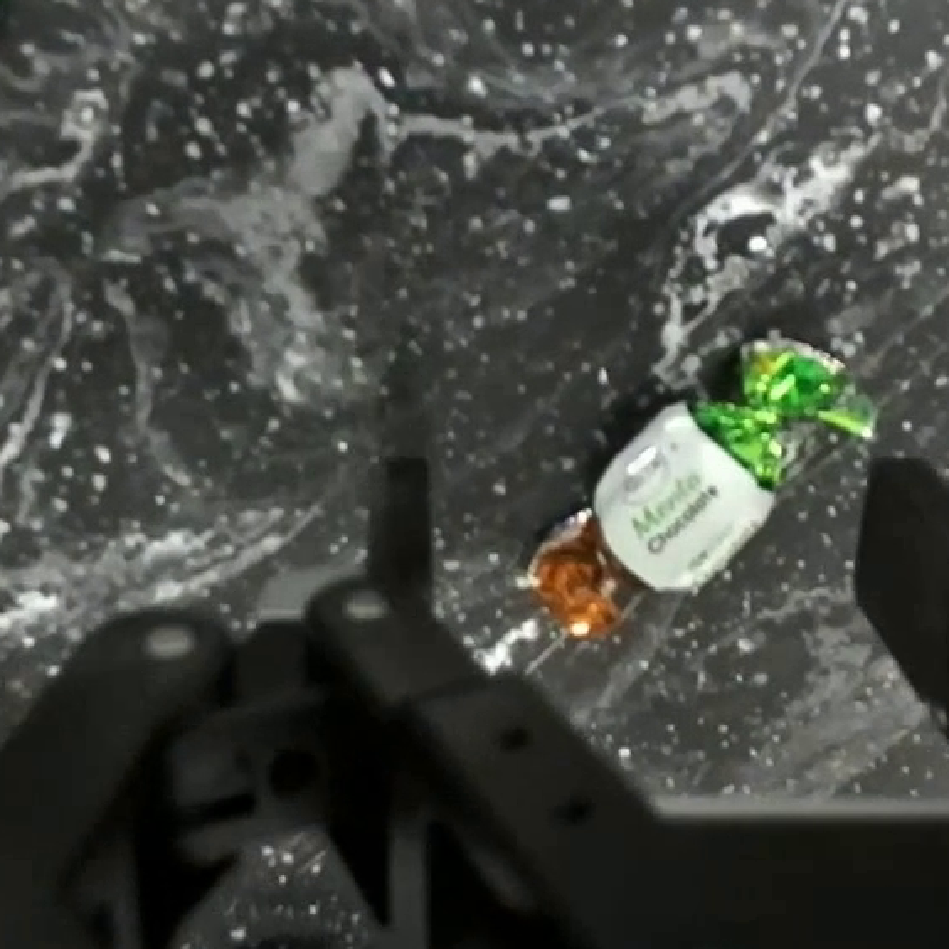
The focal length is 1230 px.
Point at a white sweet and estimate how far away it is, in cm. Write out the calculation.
Pixel: (682, 500)
Edges: (620, 452), (729, 560)
Apparent span = √((729 - 620)² + (560 - 452)²) = 153 px
Physical span ≈ 2.1 cm
Distance = focal length × physical span / apparent span = 1230 × 2.1 / 153 = 16.9 cm
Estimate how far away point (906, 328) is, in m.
0.173
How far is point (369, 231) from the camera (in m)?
0.166
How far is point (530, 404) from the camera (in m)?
0.178
